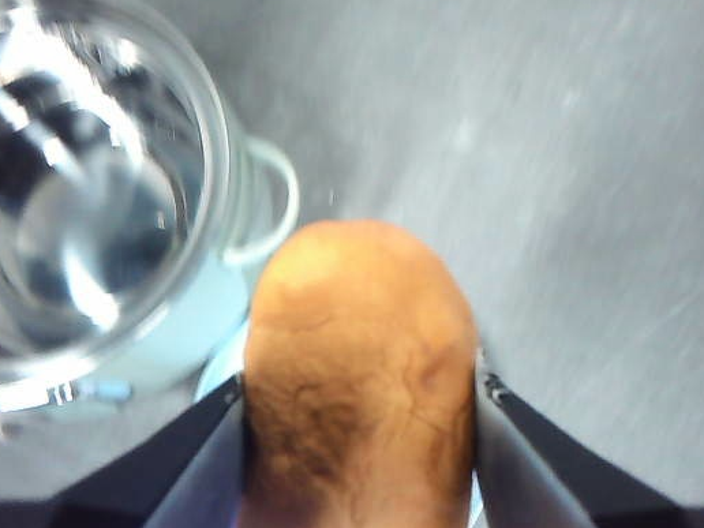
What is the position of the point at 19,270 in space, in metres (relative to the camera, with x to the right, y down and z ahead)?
(-0.234, 0.005, 0.440)

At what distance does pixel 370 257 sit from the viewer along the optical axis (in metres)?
0.145

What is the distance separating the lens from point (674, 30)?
485 millimetres

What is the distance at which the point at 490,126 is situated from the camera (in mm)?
474

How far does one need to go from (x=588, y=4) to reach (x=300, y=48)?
23.3 centimetres

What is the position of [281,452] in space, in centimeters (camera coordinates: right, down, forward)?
(-1.6, 4.3, 13.9)

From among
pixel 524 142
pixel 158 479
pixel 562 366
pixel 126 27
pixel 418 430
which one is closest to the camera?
pixel 158 479

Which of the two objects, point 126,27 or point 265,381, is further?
point 126,27

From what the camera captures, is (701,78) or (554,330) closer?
(554,330)

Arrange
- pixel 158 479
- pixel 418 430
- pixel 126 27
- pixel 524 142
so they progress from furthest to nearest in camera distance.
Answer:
1. pixel 524 142
2. pixel 126 27
3. pixel 418 430
4. pixel 158 479

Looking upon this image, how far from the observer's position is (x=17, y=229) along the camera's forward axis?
1.485 feet

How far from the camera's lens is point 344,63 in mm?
492

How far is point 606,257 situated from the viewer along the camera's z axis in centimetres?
44.6

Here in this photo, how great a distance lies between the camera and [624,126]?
0.468 meters

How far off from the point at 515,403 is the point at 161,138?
369mm

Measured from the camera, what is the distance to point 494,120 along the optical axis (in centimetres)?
47.5

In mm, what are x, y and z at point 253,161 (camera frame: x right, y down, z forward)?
(-57, -59, 357)

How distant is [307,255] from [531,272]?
0.333 meters

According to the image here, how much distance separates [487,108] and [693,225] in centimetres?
17.4

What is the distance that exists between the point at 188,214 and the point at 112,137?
0.273 ft

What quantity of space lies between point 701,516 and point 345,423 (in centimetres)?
6.9

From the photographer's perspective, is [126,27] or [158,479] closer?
[158,479]

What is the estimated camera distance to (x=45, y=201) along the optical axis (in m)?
0.466
